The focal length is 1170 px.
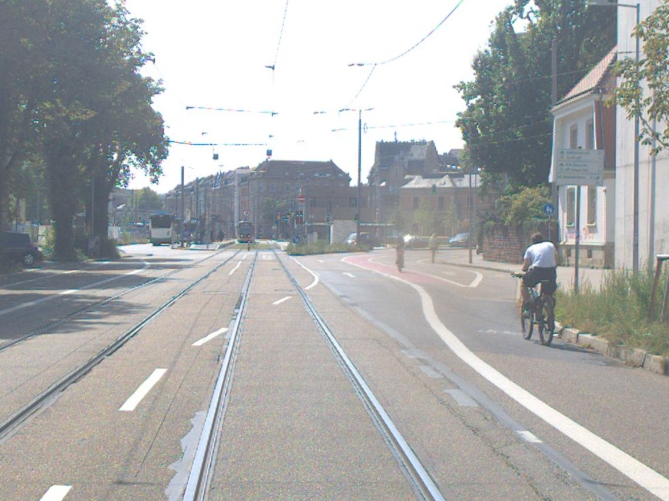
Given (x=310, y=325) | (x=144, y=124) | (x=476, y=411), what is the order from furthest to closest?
(x=144, y=124)
(x=310, y=325)
(x=476, y=411)

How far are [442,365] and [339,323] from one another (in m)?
6.49

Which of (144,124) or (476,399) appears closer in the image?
(476,399)

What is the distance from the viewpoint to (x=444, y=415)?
33.0ft

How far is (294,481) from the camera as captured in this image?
24.1 feet

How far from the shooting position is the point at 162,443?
8.80 metres

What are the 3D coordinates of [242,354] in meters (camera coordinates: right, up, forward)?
(-1.19, -1.27, 15.04)

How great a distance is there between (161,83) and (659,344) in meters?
49.3

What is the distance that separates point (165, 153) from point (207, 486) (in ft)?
225

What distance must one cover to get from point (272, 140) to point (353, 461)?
5558cm

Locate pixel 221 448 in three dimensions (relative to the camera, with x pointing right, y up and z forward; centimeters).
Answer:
(-82, -137, 848)

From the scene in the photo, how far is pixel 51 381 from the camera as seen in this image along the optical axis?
39.5ft

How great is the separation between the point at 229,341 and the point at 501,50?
64577mm

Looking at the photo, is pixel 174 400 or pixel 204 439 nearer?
pixel 204 439

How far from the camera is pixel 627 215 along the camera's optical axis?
3882 cm

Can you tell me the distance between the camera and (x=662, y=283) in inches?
720

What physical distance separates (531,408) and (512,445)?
6.95 ft

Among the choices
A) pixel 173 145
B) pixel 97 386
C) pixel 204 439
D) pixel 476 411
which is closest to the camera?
pixel 204 439

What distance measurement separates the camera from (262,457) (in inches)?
315

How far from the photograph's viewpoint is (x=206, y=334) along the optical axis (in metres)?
17.8

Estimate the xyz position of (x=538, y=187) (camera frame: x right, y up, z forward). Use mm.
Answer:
(11996, 3542, 68969)

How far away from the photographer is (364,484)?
7.29m

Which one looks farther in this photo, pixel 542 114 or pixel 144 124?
pixel 542 114
